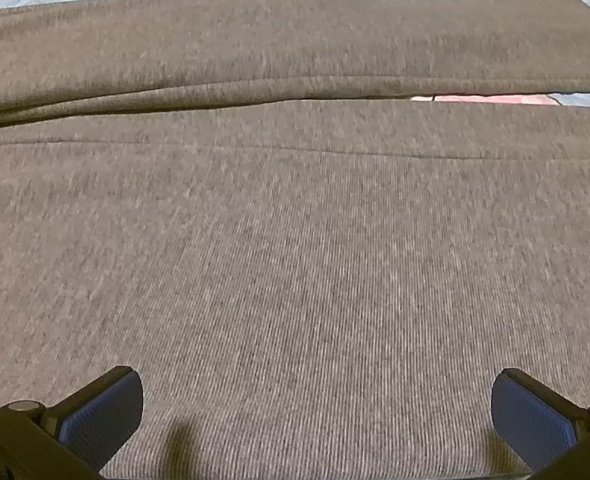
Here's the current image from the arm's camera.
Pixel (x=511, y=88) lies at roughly 37.1cm from the camera.
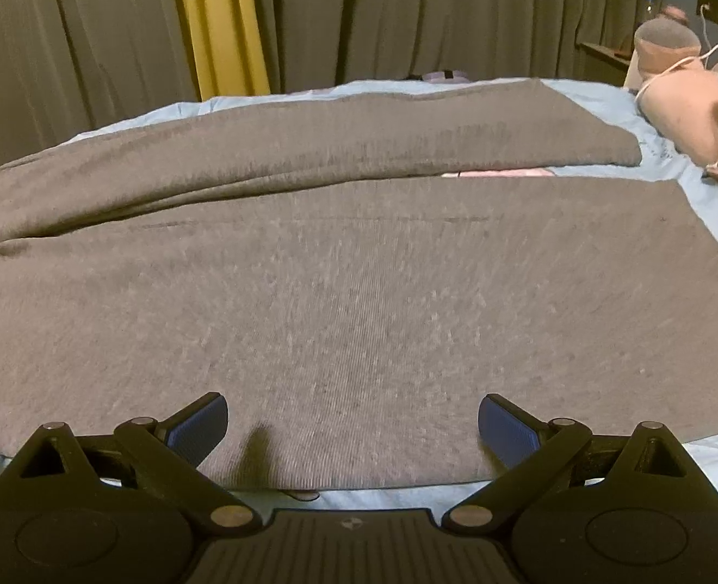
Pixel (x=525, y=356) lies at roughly 20.3cm from the camera.
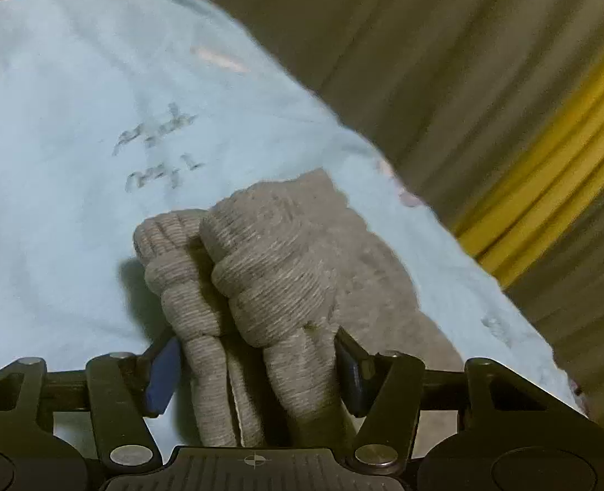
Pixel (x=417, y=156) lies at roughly 115.8cm from the camera.
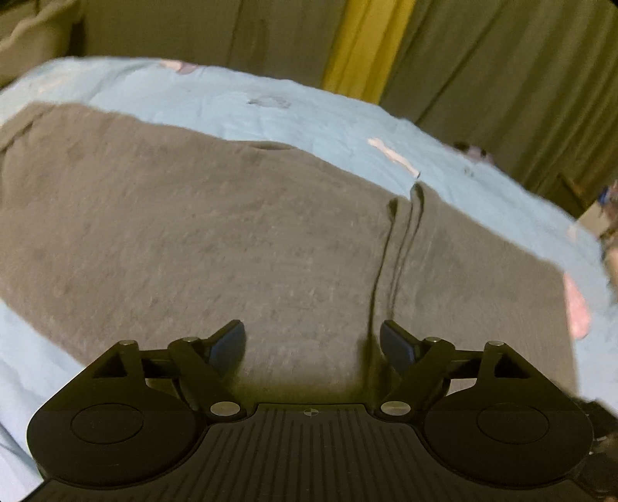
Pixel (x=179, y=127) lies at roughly 22.6cm from the camera.
